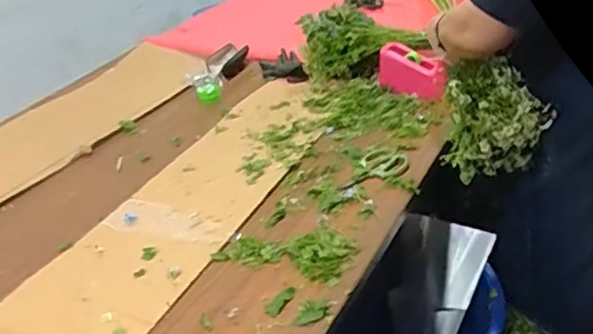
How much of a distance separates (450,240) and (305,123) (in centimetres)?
49.3

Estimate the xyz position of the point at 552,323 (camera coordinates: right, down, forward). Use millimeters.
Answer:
(570, 348, 1316)

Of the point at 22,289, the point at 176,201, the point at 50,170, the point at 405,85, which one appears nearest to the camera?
the point at 22,289

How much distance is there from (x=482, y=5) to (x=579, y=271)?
60.6 centimetres

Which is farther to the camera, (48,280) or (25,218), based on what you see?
(25,218)

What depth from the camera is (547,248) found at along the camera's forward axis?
127.0 centimetres

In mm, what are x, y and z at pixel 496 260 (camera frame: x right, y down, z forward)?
(457, 214, 1347)

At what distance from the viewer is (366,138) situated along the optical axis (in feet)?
5.037

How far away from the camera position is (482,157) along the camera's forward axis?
3.859 ft

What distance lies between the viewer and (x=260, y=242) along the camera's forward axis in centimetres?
111.8

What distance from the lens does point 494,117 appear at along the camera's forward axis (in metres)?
1.163

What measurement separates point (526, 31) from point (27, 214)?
3.623 feet

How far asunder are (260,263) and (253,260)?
1.6cm

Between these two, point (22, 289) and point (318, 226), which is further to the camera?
point (318, 226)

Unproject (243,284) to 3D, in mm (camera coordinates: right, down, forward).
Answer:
(-91, 201, 1014)

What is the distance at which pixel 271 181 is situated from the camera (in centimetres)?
134.0

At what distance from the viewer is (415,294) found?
1415 millimetres

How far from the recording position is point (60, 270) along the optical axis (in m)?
1.074

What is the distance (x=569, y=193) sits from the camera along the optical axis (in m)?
1.231

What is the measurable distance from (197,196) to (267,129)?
1.258ft

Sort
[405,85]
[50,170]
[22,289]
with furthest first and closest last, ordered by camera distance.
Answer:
[405,85], [50,170], [22,289]

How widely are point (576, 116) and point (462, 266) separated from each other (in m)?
0.427

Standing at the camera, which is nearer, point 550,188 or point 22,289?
point 22,289
